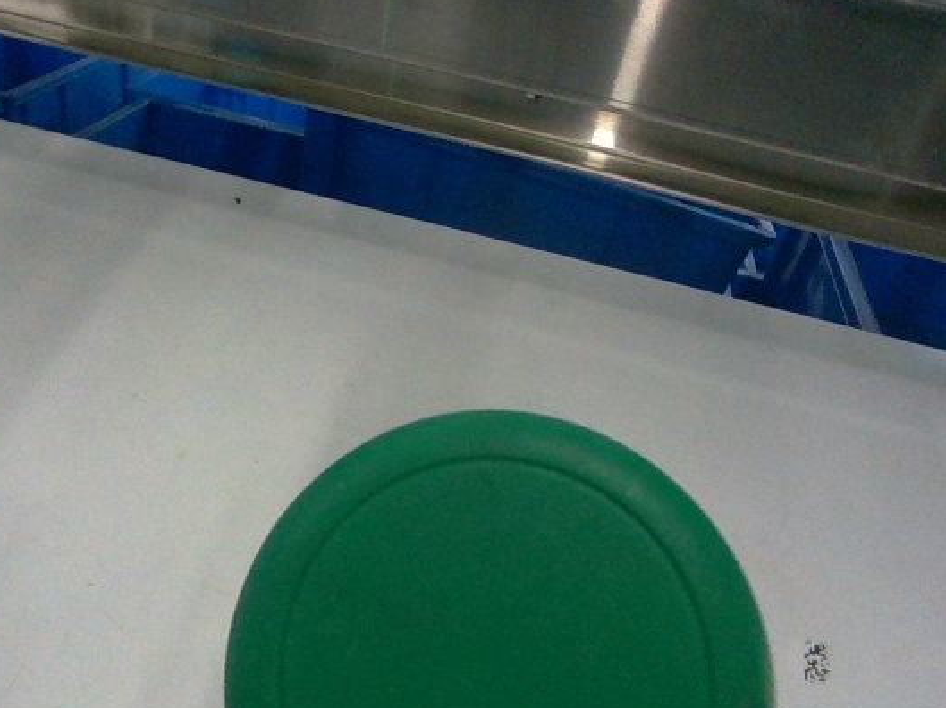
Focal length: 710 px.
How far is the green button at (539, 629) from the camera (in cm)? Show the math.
True size ≈ 4.9 cm
Edge pixels: (231, 629), (764, 629)
Size in the image = 764 − 231 = 533 px
Distance = focal length × true size ÷ size in the image = 710 × 4.9 ÷ 533 = 6.5 cm
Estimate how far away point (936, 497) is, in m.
0.371
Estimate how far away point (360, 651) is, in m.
0.063
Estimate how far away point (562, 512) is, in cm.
6.5
